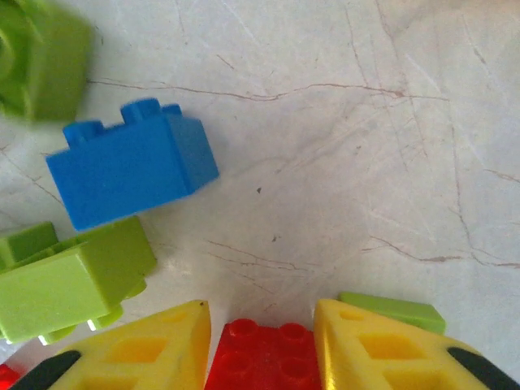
To set a cup down as far from the blue brick at (140, 164) as possible, which side of the image should it go on, right or left?
Right.

If the blue brick at (140, 164) were in the middle of the frame, which direction, left or right, would the camera turn to put the red lego at (257, 357) there instead?
Right.

